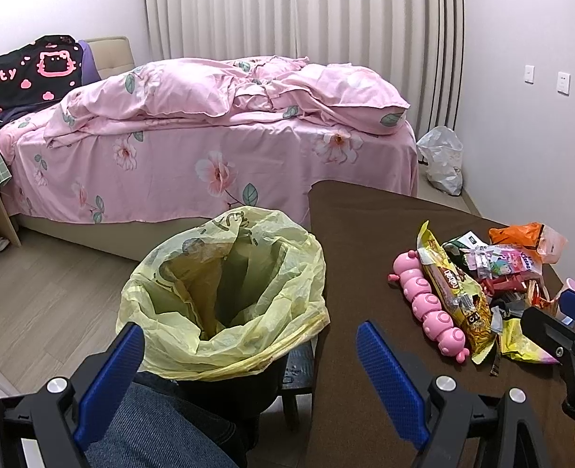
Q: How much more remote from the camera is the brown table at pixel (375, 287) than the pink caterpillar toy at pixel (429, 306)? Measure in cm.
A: Estimated 4.8 cm.
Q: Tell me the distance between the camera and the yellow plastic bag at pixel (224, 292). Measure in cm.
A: Around 42.4 cm.
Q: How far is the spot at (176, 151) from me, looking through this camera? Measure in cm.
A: It's about 69.1 cm away.
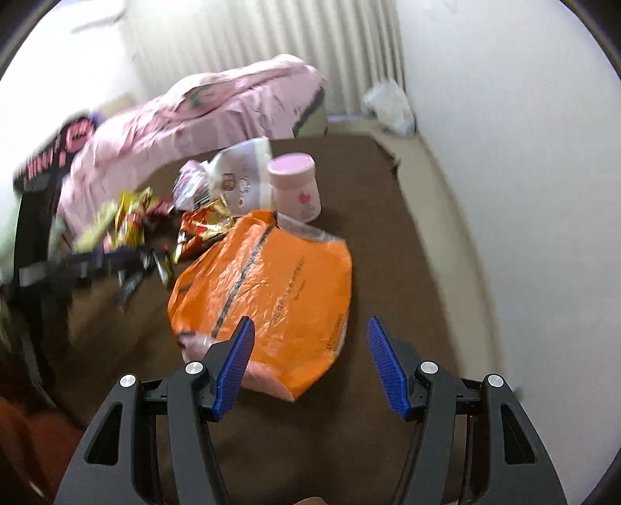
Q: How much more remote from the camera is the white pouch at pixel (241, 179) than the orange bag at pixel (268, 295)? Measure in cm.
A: Estimated 11.2 cm.
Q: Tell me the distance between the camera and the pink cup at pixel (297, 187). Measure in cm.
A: Around 23.4 cm.
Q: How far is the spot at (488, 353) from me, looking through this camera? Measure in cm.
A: It's about 53.1 cm away.
